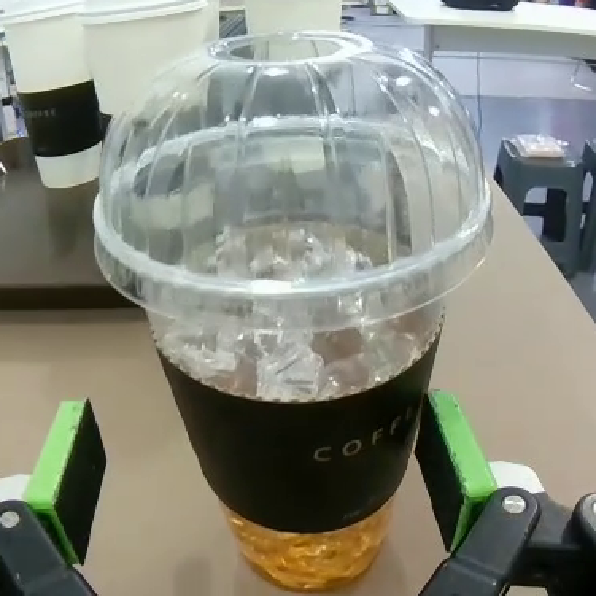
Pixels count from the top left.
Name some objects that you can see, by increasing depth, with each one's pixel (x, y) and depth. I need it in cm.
- clear plastic cup: [293, 220], 10.1 cm
- gray plastic stool: [561, 212], 189.7 cm

